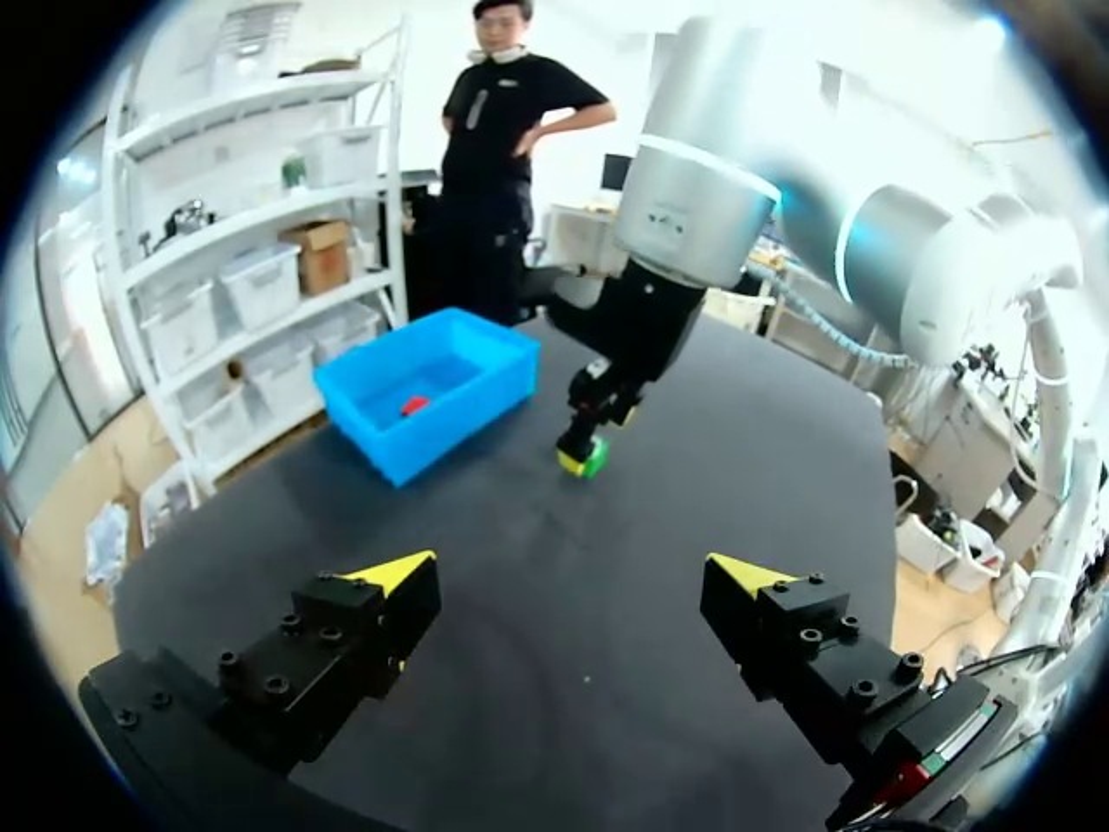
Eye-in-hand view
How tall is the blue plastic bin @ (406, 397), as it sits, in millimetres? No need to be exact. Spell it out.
sixty-nine millimetres
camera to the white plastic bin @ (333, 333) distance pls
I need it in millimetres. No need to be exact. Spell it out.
one thousand two hundred fifty millimetres
